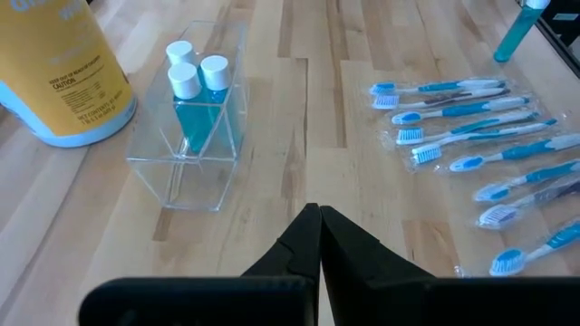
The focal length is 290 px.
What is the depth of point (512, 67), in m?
0.40
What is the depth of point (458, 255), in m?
0.25
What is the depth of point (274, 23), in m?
0.45
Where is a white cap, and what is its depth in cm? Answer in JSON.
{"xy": [214, 63], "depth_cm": 24.0}
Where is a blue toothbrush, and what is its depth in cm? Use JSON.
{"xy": [510, 262], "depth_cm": 23.4}
